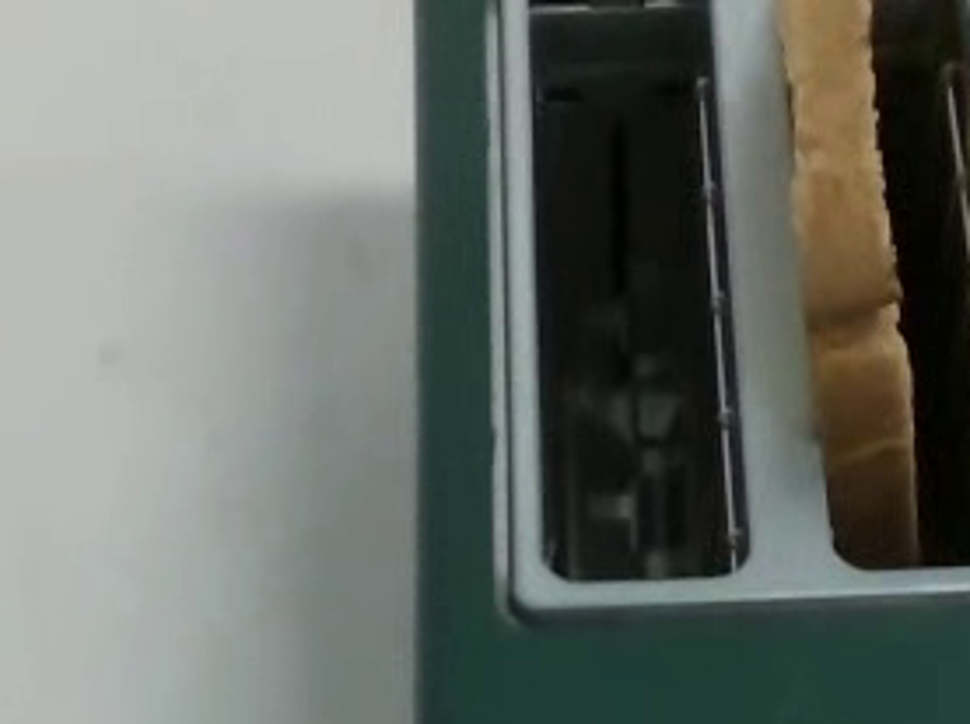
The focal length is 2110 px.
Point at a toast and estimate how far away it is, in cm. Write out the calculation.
Location: (849, 239)
Edge pixels: (792, 220), (886, 210)
Size in pixels = √((886 - 792)² + (220 - 210)²) = 95 px
Actual size ≈ 1.5 cm
Depth = focal length × actual size / size in pixels = 2110 × 1.5 / 95 = 33.3 cm
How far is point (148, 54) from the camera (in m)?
0.61
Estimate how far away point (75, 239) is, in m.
0.58
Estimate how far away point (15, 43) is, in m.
0.61
